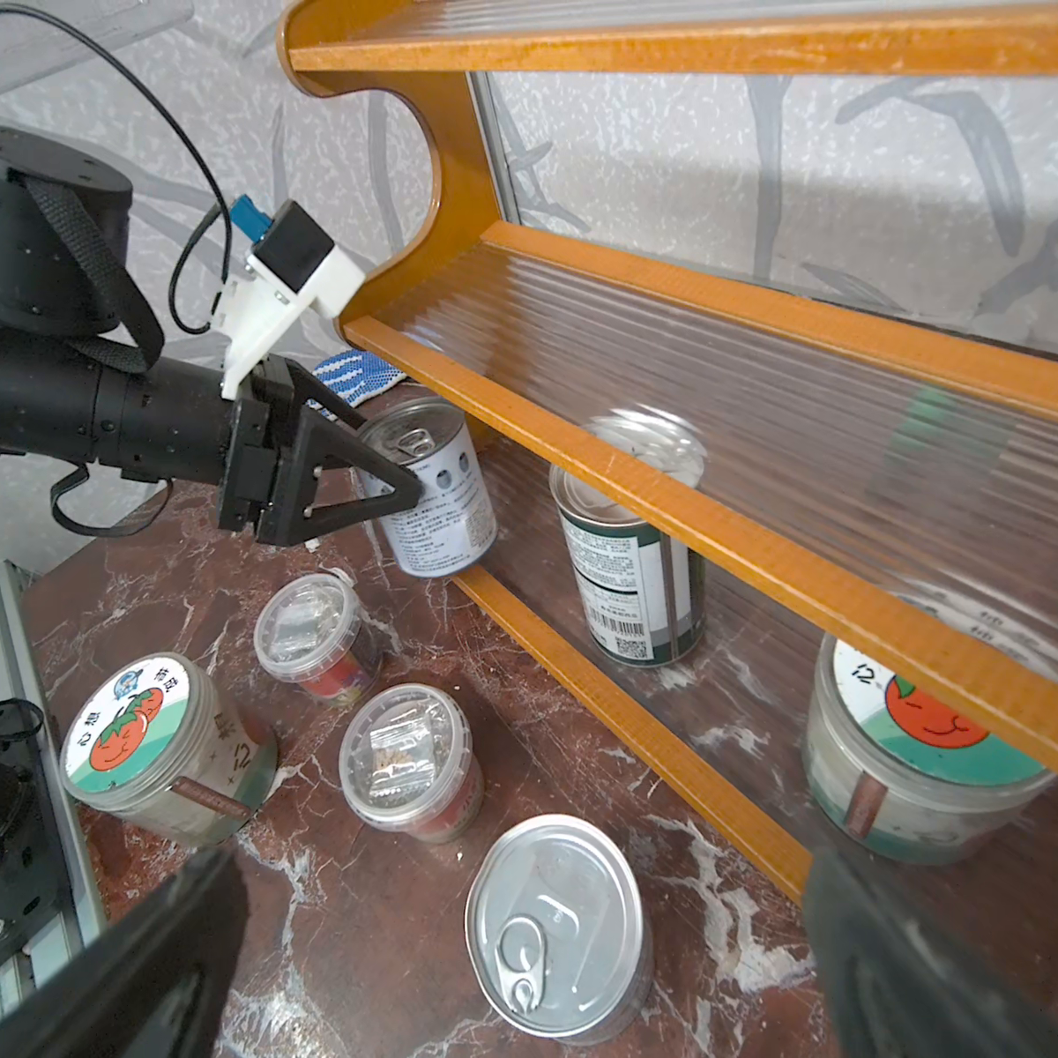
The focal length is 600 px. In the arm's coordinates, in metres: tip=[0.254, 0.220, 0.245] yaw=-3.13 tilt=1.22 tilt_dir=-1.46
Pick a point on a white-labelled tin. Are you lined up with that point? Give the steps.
White-labelled tin: at (441, 500)
Where the gripper would land, going straight down: (662, 1033)
Gap right in the picture ≈ -0.089 m
Gap up in the picture ≈ 0.236 m
Picture right, in the arm's axes = (cos(yaw), sin(yaw)) = (cos(-3.13), sin(-3.13)) = (-1.000, -0.012)
Picture up, in the arm's axes = (-sin(yaw), cos(yaw)) = (0.012, -1.000)
Move = gap right × picture right + gap up × picture up = -0.089 × (-1.000, -0.012) + 0.236 × (0.012, -1.000) = (0.092, -0.235) m
Goal = tip + move = (0.254, 0.220) + (0.092, -0.235) = (0.346, -0.015) m
Distance to move = √(0.092² + (-0.235)²) = 0.252 m
Lined up (within 0.02 m)? 0.252 ≥ 0.02, so no
